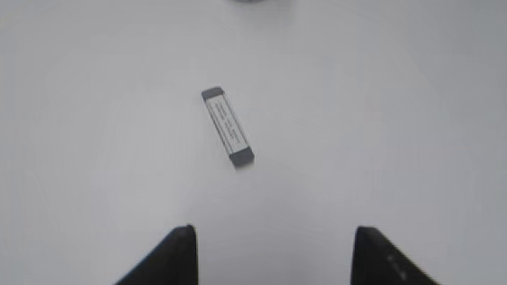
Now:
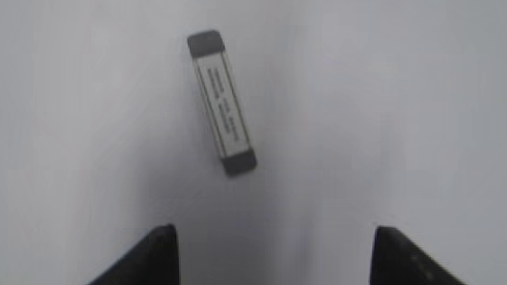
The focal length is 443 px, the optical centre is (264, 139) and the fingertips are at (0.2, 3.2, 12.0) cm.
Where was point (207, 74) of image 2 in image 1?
[215, 107]
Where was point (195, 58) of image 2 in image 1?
[206, 99]
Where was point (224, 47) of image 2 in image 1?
[224, 92]
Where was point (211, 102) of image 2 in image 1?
[220, 122]
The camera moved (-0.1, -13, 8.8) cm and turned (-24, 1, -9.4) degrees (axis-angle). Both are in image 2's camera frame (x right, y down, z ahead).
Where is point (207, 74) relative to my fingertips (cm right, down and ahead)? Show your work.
Match in image 1: (215, 107)
Lens distortion: small
With the camera's turn undone = (215, 107) rotated by (24, -1, 9.4) degrees = (223, -107)
Shift in y = -107 - 74 = -181 px
Pixels from centre = -107 - 139 = -246 px
Depth = (focal length * move down - pixels from centre * move ahead) / shift = (443 * (-13) - (-246) * 8.8) / (-181) = (-5759 - (-2164.8)) / (-181) = -3594.2 / (-181) = 19.9 cm
Right of the camera = (x - centre x) * depth / focal length = (207 - 264) * 19.9 / 443 = -2.6 cm
Down from the camera = (y - centre y) * depth / focal length = (74 - 139) * 19.9 / 443 = -2.9 cm
From the fingertips = (right, down, depth) - fingertips = (-2.6, -2.9, 19.9) - (0.2, 3.2, 12.0) = (-2.8, -6.1, 7.9) cm
Is that point where the fingertips would close? no
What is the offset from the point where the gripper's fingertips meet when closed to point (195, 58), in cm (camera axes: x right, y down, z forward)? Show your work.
Match in image 1: (206, 99)
Lens distortion: small
With the camera's turn undone = (206, 99) rotated by (24, -1, 9.4) degrees = (214, -119)
Shift in y = -119 - 58 = -177 px
Pixels from centre = -119 - 139 = -258 px
Depth = (focal length * move down - pixels from centre * move ahead) / shift = (443 * (-13) - (-258) * 8.8) / (-177) = (-5759 - (-2270.4)) / (-177) = -3488.6 / (-177) = 19.7 cm
Right of the camera = (x - centre x) * depth / focal length = (195 - 264) * 19.7 / 443 = -3.1 cm
Down from the camera = (y - centre y) * depth / focal length = (58 - 139) * 19.7 / 443 = -3.6 cm
From the fingertips = (right, down, depth) - fingertips = (-3.1, -3.6, 19.7) - (0.2, 3.2, 12.0) = (-3.3, -6.8, 7.7) cm
Is that point where the fingertips would close? no
